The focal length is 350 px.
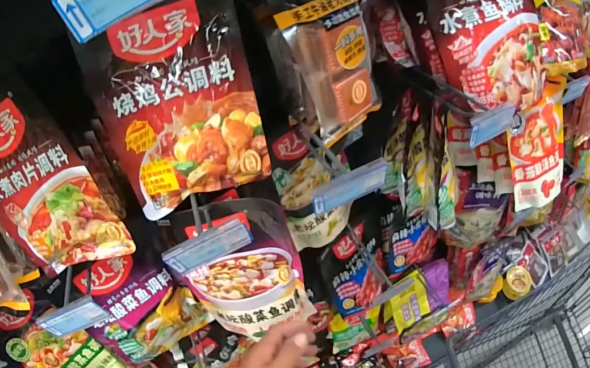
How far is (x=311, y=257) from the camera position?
670 mm

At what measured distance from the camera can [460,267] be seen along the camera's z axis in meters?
0.97

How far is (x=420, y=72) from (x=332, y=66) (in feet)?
0.66

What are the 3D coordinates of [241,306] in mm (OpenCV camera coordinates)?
(-78, 175, 477)

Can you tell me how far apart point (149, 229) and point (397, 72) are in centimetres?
43.9

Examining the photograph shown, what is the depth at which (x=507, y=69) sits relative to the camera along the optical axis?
1.296 feet

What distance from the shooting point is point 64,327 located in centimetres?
29.9

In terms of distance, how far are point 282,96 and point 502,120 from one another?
302mm

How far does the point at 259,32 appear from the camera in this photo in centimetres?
39.8

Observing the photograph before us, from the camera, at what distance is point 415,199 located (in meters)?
0.62

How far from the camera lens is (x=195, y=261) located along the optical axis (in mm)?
331

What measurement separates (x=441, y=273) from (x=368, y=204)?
1.224ft

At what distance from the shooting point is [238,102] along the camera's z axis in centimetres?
35.3

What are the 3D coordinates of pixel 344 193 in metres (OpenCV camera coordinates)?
(0.050, 0.010, 0.356)

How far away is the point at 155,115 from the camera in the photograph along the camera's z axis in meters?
0.34

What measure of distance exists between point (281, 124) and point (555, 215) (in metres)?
1.31

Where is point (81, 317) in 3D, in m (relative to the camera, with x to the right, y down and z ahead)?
(-0.229, 0.134, 0.300)
